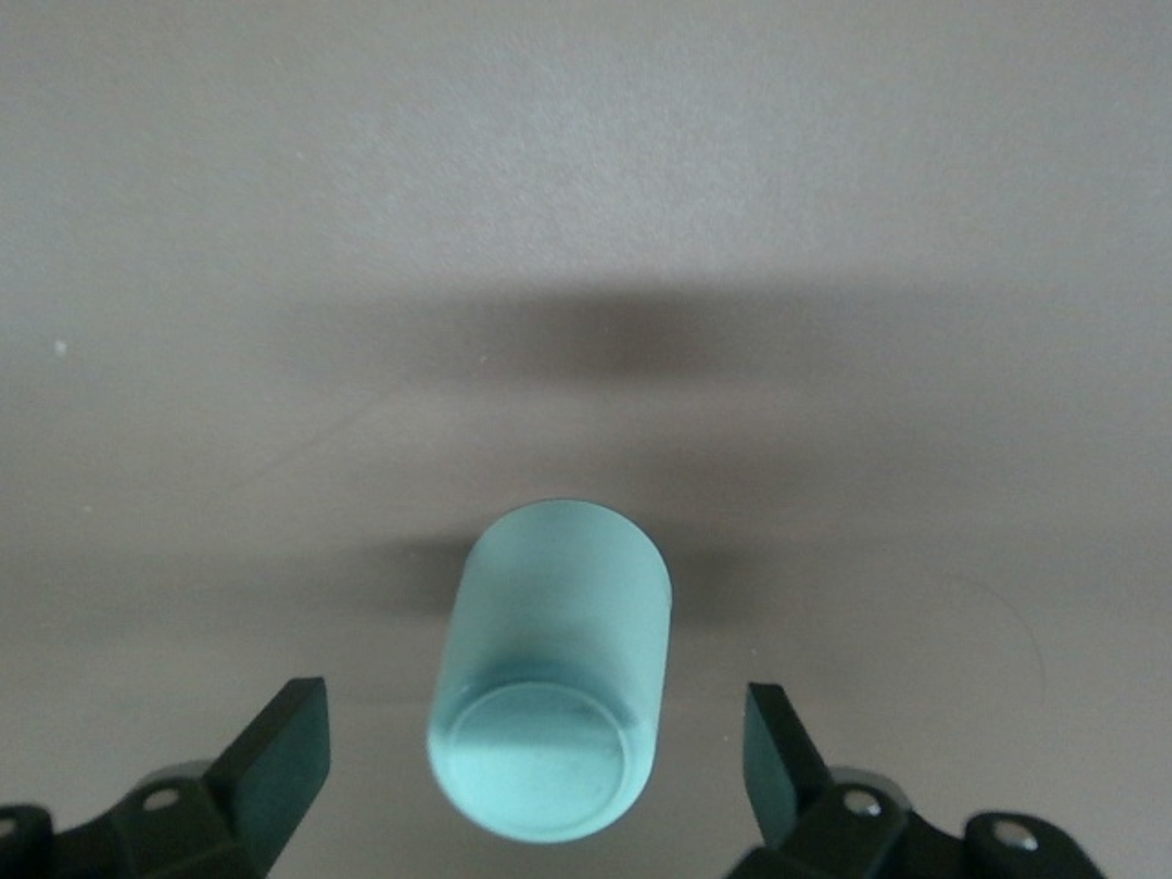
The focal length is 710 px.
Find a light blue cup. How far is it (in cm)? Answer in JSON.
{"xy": [542, 727], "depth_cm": 16.1}
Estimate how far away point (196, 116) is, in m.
0.211
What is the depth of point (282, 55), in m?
0.206
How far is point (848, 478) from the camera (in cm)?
23.2
